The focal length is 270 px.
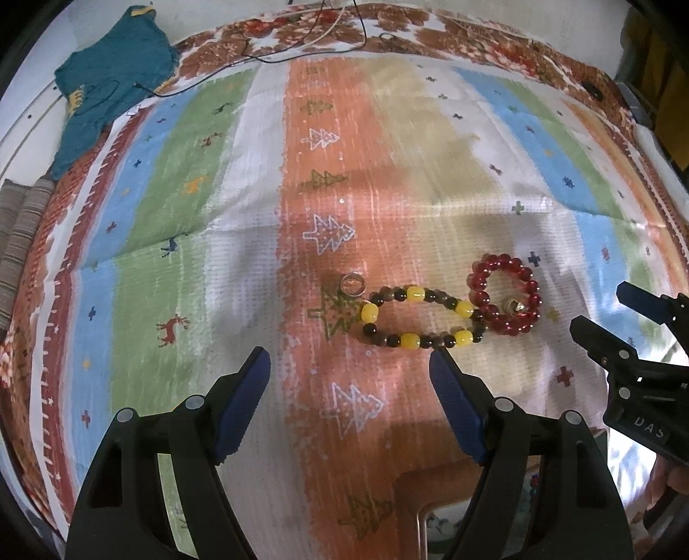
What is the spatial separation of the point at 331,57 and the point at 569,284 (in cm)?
51.6

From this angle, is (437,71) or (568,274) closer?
(568,274)

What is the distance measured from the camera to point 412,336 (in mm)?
178

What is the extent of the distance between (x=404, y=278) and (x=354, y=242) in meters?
0.049

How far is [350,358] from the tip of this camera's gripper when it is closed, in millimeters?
47

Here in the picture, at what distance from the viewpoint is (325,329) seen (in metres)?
0.182

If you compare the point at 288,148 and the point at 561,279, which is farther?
the point at 288,148

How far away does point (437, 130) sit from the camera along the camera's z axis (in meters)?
0.270

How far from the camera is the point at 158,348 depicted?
171mm

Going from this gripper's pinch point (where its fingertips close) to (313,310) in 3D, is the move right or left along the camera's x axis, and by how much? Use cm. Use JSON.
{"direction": "left", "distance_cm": 2.5}

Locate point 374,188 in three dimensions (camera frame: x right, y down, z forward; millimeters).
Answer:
(23, -87, 230)

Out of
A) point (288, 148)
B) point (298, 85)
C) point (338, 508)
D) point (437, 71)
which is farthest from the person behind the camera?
point (437, 71)

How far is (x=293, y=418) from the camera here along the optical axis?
0.154 meters

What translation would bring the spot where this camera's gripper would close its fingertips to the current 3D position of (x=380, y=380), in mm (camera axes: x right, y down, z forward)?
(21, 30, 40)

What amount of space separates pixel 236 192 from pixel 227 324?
12.9 centimetres

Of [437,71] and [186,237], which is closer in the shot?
[186,237]

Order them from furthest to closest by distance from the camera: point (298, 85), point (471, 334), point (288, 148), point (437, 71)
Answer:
point (437, 71) → point (298, 85) → point (288, 148) → point (471, 334)

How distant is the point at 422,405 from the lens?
164mm

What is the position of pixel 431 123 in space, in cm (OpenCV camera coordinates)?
(10.4, -20.1, 27.7)

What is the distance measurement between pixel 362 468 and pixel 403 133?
1.065 feet

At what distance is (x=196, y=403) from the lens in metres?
0.070

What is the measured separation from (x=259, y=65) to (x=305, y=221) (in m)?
0.410

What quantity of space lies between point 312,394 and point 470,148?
11.80 inches

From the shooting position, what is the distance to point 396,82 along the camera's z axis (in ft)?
1.042

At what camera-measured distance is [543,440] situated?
0.187 feet

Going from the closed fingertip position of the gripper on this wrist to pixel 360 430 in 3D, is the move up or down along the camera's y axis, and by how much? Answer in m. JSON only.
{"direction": "down", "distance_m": 0.061}

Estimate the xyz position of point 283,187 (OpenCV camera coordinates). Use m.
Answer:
(-0.062, -0.091, 0.233)
